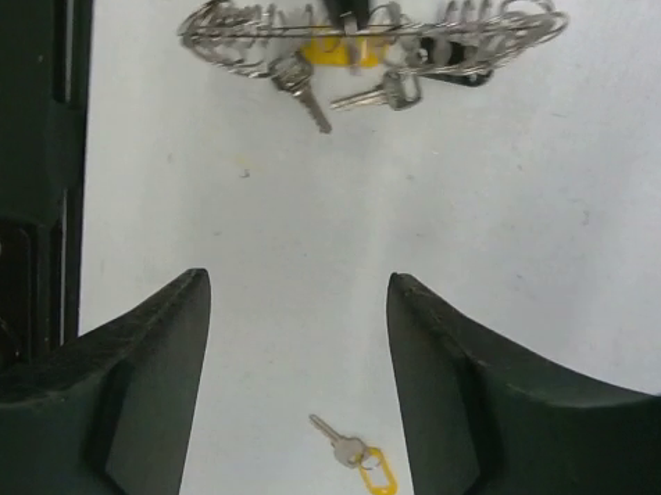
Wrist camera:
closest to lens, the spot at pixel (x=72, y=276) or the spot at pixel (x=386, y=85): spot at pixel (x=386, y=85)
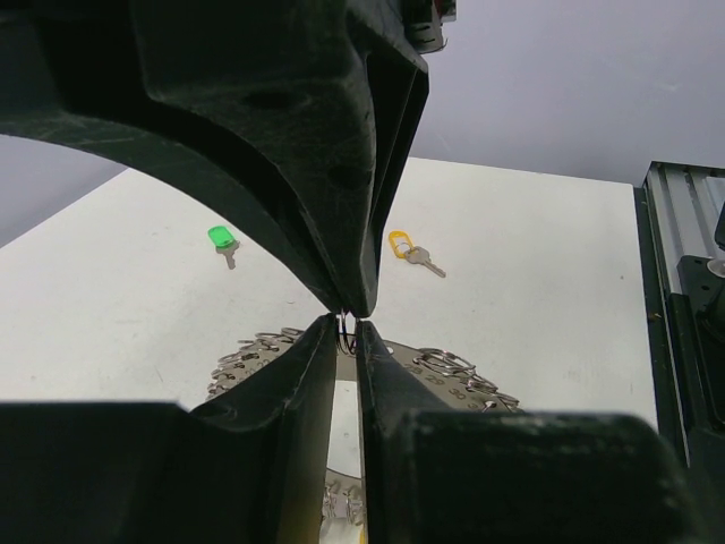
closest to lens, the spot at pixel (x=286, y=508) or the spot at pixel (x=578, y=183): spot at pixel (x=286, y=508)
